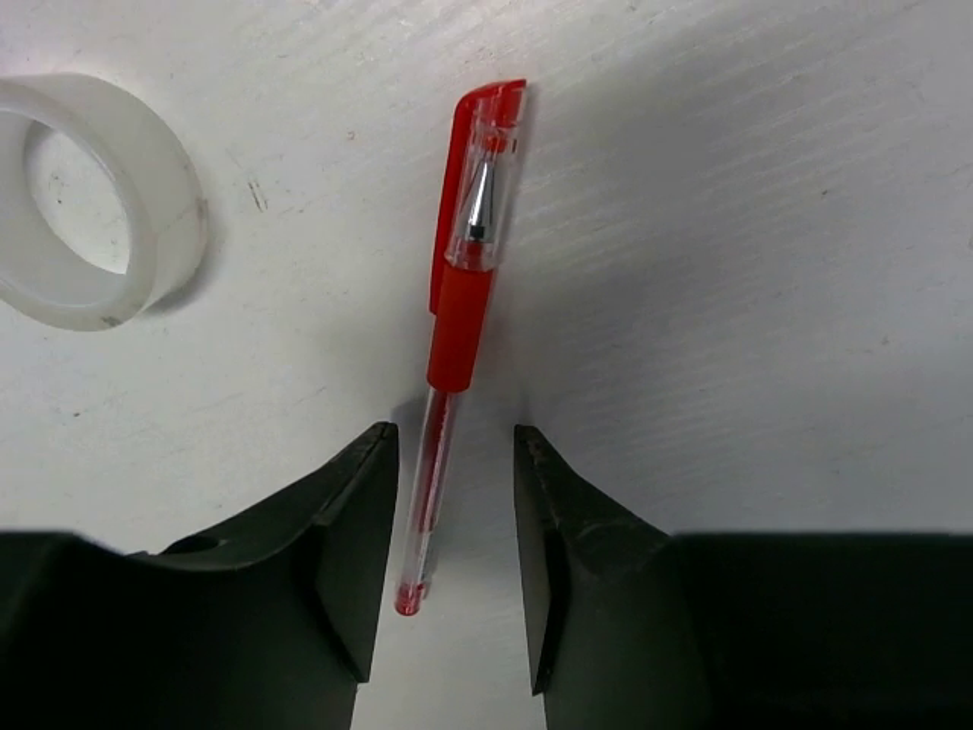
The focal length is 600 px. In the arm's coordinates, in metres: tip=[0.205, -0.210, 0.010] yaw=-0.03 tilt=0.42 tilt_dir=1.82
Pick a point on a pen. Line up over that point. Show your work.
Pen: pixel (459, 274)
Going straight down, the gripper lands at: (454, 434)
Offset right in the image: about 0.004 m
Offset up in the image: about 0.044 m
Image right, in the arm's axes = (cos(yaw), sin(yaw)) = (cos(-0.03), sin(-0.03)) = (1.000, -0.030)
Image up, in the arm's axes = (-sin(yaw), cos(yaw)) = (0.030, 1.000)
Move = offset right * image right + offset up * image up = 0.004 * (1.000, -0.030) + 0.044 * (0.030, 1.000) = (0.005, 0.044) m
Goal = tip + move = (0.205, -0.210) + (0.005, 0.044) = (0.210, -0.166) m
Distance to move = sqrt(0.005^2 + 0.044^2) = 0.044 m
Lined up to begin with (within 0.02 m)? 0.044 >= 0.02, so no
